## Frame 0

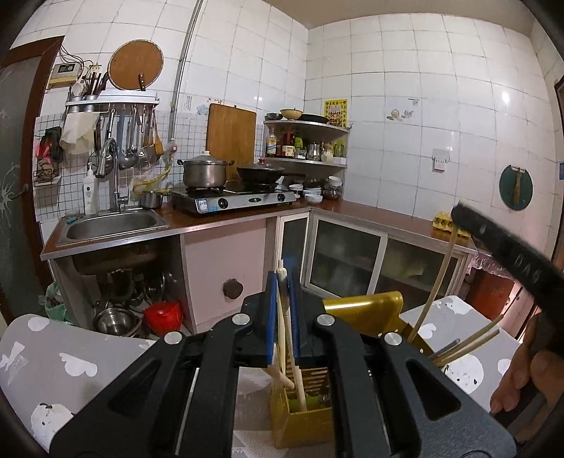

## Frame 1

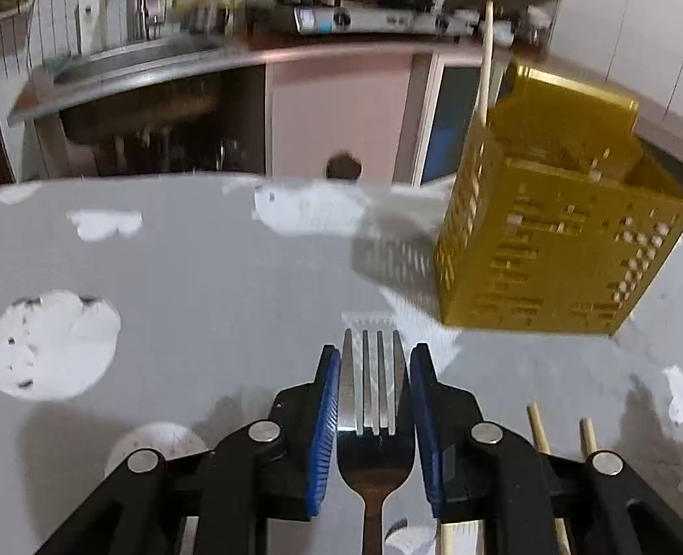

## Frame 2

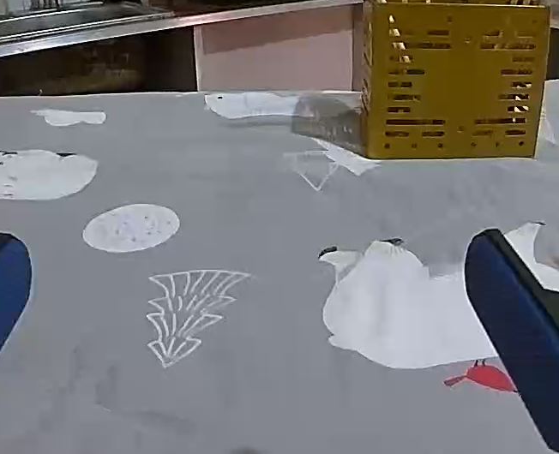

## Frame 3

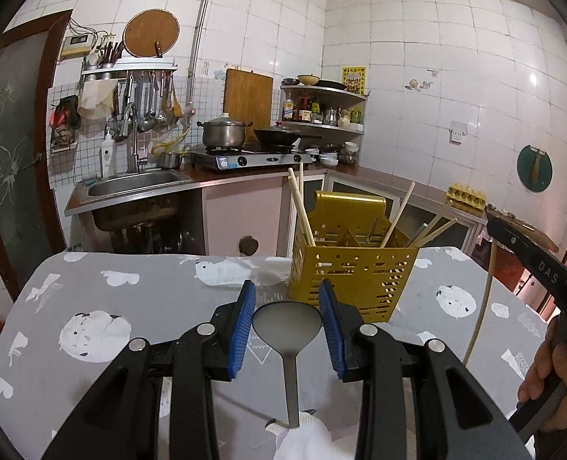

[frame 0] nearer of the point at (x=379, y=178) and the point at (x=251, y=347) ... the point at (x=251, y=347)
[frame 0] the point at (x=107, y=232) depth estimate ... 66.8cm
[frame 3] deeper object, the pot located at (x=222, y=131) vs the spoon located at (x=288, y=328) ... the pot
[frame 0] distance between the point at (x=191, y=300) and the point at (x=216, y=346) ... 105.2cm
